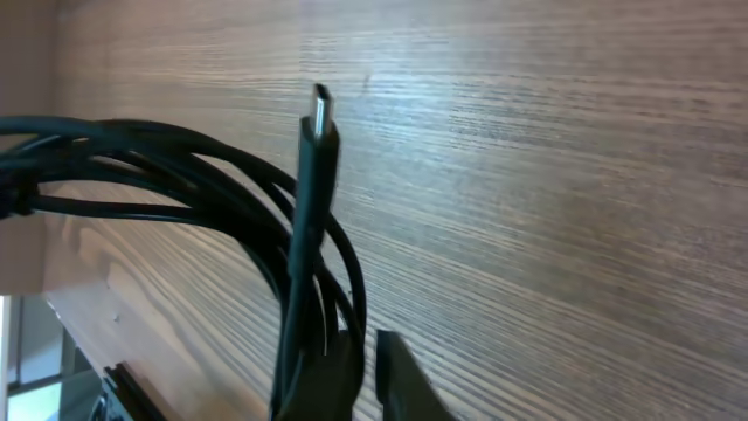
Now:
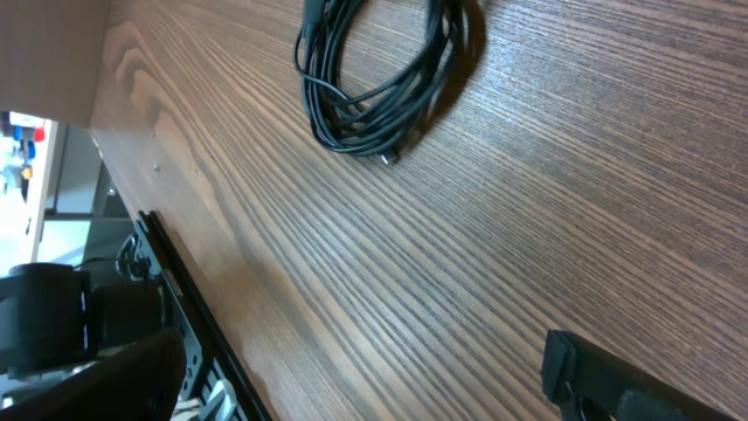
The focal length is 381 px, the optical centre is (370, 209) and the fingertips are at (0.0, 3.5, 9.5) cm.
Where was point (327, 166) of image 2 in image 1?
[267, 284]
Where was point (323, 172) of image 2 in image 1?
[265, 290]
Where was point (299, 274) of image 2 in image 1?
[268, 392]
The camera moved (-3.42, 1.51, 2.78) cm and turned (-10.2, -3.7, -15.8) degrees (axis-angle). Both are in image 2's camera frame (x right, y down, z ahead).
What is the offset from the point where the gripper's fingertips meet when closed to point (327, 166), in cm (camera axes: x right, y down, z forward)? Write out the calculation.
In image 1: (267, 284)
Lens distortion: small
Corrected for the turn = (267, 284) rotated by (10.2, 3.7, 15.8) degrees = (287, 189)
Shift in x = 287 - 327 = -40 px
Pixels from centre = 287 - 370 = -83 px
Depth = (focal length * move right - pixels from centre * move ahead) / shift = (381 * (-3.42) - (-83) * 2.78) / (-40) = (-1303.02 - (-230.74)) / (-40) = -1072.28 / (-40) = 26.8 cm
Right of the camera = (x - centre x) * depth / focal length = (327 - 370) * 26.8 / 381 = -3.0 cm
Down from the camera = (y - centre y) * depth / focal length = (166 - 209) * 26.8 / 381 = -3.0 cm
From the fingertips = (right, down, depth) - fingertips = (-3.0, -3.0, 26.8) - (0.0, 3.5, 9.5) = (-3.0, -6.5, 17.3) cm
Is that point where the fingertips would close? no
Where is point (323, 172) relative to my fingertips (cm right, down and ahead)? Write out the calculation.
In image 1: (265, 290)
Lens distortion: small
Corrected for the turn = (265, 290) rotated by (10.2, 3.7, 15.8) degrees = (284, 194)
Shift in x = 284 - 323 = -39 px
Pixels from centre = 284 - 370 = -86 px
Depth = (focal length * move right - pixels from centre * move ahead) / shift = (381 * (-3.42) - (-86) * 2.78) / (-39) = (-1303.02 - (-239.08)) / (-39) = -1063.94 / (-39) = 27.3 cm
Right of the camera = (x - centre x) * depth / focal length = (323 - 370) * 27.3 / 381 = -3.4 cm
Down from the camera = (y - centre y) * depth / focal length = (172 - 209) * 27.3 / 381 = -2.7 cm
From the fingertips = (right, down, depth) - fingertips = (-3.4, -2.7, 27.3) - (0.0, 3.5, 9.5) = (-3.4, -6.2, 17.8) cm
Is that point where the fingertips would close? no
